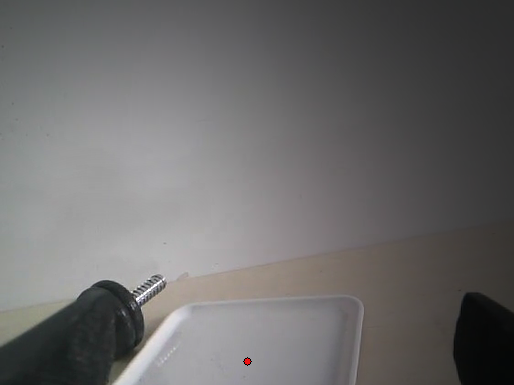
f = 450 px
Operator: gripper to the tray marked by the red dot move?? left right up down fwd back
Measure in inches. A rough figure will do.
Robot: Approximately 2 in to the left, 11 in down and 12 in forward.
